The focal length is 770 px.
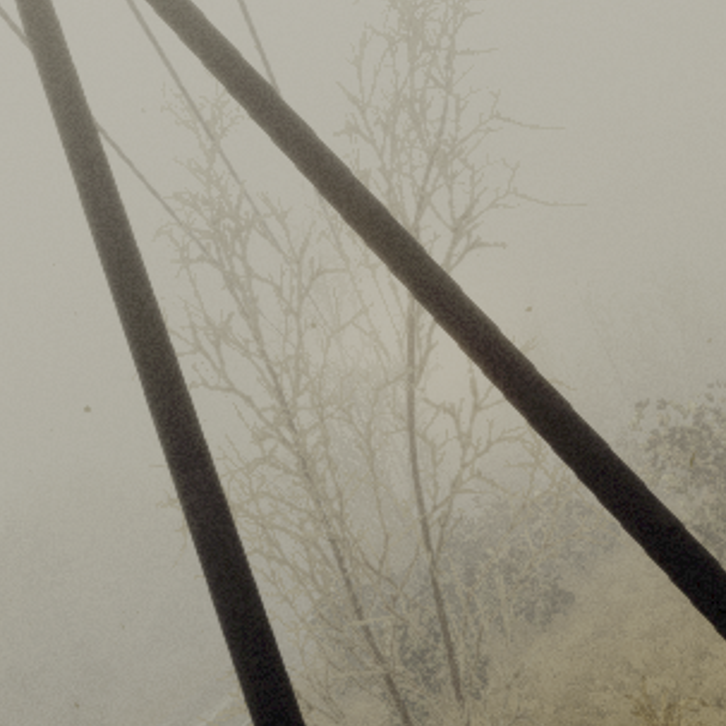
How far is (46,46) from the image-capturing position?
495cm

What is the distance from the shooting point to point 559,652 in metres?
16.9

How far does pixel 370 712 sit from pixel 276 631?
33329 millimetres

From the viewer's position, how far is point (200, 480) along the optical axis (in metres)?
4.45

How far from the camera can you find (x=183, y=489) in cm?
445

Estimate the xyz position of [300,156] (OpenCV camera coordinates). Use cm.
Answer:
(-38, -128, 469)

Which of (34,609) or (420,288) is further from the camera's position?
(34,609)

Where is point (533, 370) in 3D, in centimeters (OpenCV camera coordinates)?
(97, 3, 437)

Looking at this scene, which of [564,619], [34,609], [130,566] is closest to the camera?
[564,619]

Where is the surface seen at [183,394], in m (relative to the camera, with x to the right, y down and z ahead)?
(-1.07, 0.17, 4.58)

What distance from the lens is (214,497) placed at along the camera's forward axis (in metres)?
4.45

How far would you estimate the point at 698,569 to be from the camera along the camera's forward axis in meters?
4.09

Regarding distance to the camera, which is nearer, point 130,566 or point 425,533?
point 425,533

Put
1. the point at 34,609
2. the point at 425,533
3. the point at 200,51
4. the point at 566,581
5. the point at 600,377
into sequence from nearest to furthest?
1. the point at 200,51
2. the point at 425,533
3. the point at 566,581
4. the point at 34,609
5. the point at 600,377

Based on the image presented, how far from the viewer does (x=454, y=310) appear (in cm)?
443

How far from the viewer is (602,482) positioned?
13.8 ft

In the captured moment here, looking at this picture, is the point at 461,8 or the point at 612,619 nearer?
the point at 461,8

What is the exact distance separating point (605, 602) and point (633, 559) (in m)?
2.61
